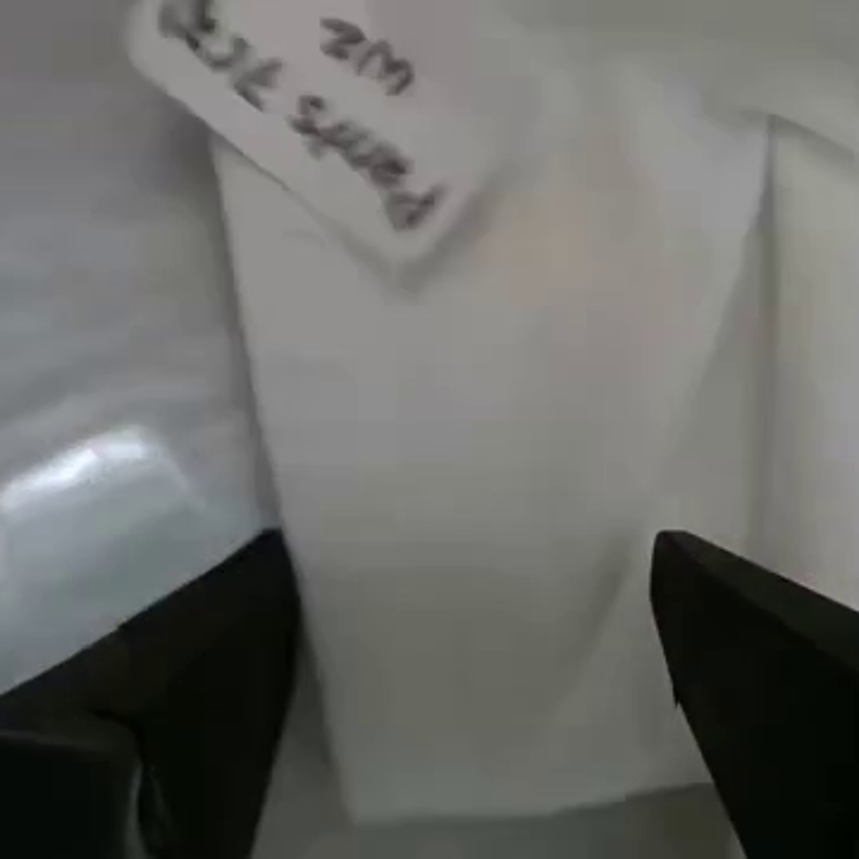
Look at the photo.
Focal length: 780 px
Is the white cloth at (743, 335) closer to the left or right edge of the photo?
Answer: right
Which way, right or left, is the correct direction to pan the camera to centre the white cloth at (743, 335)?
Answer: right
